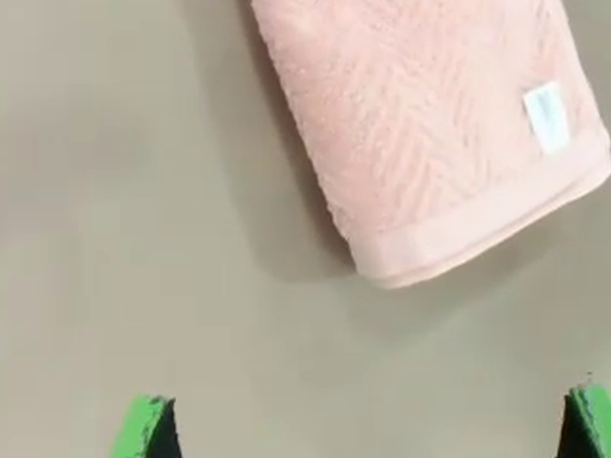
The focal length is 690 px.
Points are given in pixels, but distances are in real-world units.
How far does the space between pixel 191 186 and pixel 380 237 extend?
88 mm

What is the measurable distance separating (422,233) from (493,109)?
0.084 m

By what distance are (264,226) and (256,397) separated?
0.268ft

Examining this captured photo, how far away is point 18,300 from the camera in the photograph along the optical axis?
0.855 ft

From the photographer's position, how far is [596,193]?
495mm

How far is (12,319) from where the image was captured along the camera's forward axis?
0.259 meters

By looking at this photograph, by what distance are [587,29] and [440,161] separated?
0.920 ft

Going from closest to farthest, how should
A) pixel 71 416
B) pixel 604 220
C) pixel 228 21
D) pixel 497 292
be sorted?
1. pixel 71 416
2. pixel 228 21
3. pixel 497 292
4. pixel 604 220

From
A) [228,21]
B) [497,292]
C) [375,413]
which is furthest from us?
[497,292]

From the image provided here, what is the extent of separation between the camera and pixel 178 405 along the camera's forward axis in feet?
0.976

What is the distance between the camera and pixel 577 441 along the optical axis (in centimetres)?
12.2

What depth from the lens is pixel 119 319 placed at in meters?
0.285

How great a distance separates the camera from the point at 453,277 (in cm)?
39.8

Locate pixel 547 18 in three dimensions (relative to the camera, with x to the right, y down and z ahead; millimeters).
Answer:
(140, -124, 374)

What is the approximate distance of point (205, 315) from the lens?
308 mm

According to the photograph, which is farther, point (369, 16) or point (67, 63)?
point (369, 16)

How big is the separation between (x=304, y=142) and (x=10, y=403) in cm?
17.5

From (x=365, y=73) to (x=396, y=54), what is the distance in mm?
21

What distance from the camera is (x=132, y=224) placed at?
0.291m

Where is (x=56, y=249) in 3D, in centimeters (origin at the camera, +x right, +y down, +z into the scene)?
(-10.2, 0.8, 27.1)

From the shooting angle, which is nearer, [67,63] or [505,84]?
[67,63]

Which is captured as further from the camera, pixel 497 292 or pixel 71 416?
pixel 497 292

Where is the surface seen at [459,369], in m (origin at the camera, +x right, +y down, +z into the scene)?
(0.091, 0.084, 0.399)
